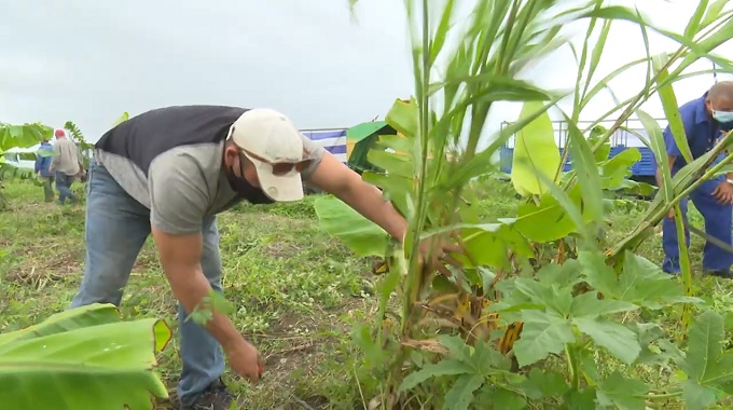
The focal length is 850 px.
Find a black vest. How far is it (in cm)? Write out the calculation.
Pixel: (173, 136)
Edges: (101, 136), (224, 138)
Size in the image = sqrt((224 - 101)**2 + (138 - 136)**2) = 123 px
Real size ~ 36.3 cm
Distance from the camera = focal length * real size / size in the image = 850 * 36.3 / 123 = 250.9 cm
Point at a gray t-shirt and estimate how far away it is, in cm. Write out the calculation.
Pixel: (179, 164)
Edges: (95, 155), (306, 177)
Size in the image = sqrt((306 - 95)**2 + (177 - 155)**2) = 212 px
Real size ~ 60.2 cm
Distance from the camera = focal length * real size / size in the image = 850 * 60.2 / 212 = 241.4 cm
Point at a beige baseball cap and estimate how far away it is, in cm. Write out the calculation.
Pixel: (273, 151)
Edges: (250, 110), (299, 200)
Size in the image = sqrt((299 - 250)**2 + (200 - 110)**2) = 102 px
Real size ~ 27.4 cm
Distance from the camera = focal length * real size / size in the image = 850 * 27.4 / 102 = 228.3 cm
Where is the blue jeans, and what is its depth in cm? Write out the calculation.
Pixel: (119, 260)
Edges: (88, 172), (216, 379)
Size in the image = sqrt((216 - 88)**2 + (379 - 172)**2) = 243 px
Real size ~ 76.0 cm
Distance from the camera = focal length * real size / size in the image = 850 * 76.0 / 243 = 265.8 cm
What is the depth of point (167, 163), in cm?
230.9
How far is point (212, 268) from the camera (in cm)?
276.5
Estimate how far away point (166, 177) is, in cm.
226.3
